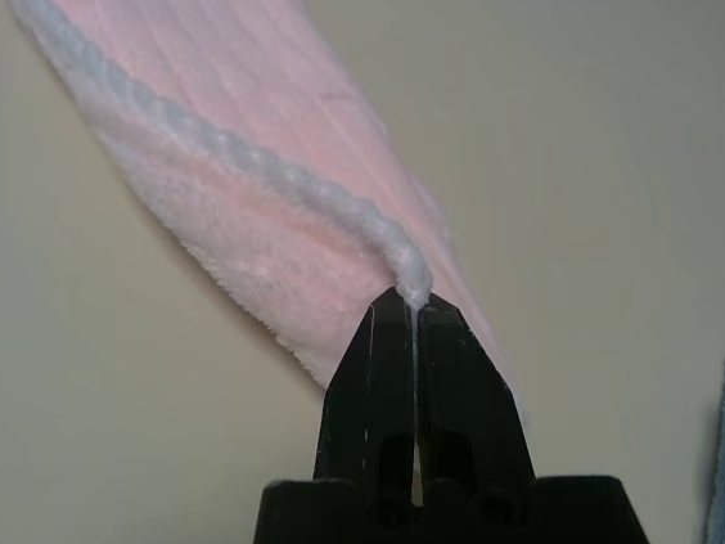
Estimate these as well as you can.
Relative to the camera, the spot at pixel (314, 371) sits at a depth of 5.4in.
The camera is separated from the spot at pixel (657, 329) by 8.2in.
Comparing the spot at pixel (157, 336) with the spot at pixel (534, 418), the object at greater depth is the spot at pixel (534, 418).
